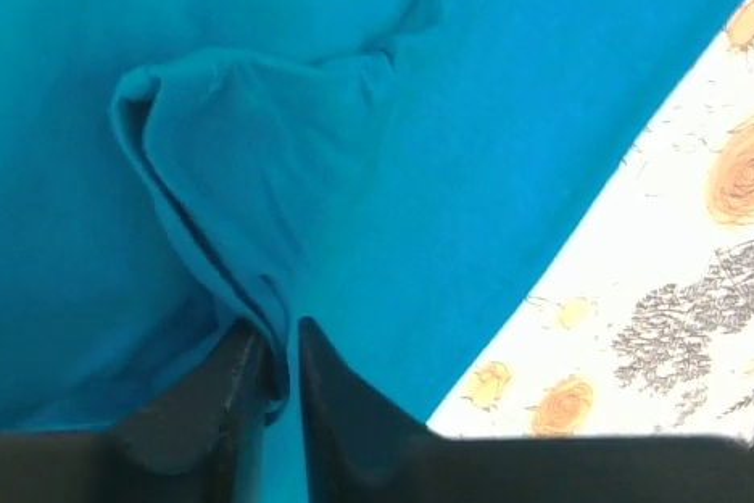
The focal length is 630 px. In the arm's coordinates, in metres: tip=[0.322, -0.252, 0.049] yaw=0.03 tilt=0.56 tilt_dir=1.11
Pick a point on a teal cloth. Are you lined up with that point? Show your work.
Teal cloth: at (372, 71)
Going straight down, the gripper lands at: (271, 315)
Error right in the image ≈ 0.027 m
Error up in the image ≈ 0.056 m
Image right, in the arm's axes = (cos(yaw), sin(yaw)) = (cos(0.03), sin(0.03)) = (1.000, 0.030)
Image up, in the arm's axes = (-sin(yaw), cos(yaw)) = (-0.030, 1.000)
Move = error right * image right + error up * image up = 0.027 * (1.000, 0.030) + 0.056 * (-0.030, 1.000) = (0.025, 0.057) m
Target = tip + move = (0.322, -0.252) + (0.025, 0.057) = (0.347, -0.195) m
Length of the move = sqrt(0.025^2 + 0.057^2) = 0.062 m
Lined up (within 0.02 m)? 0.062 >= 0.02, so no
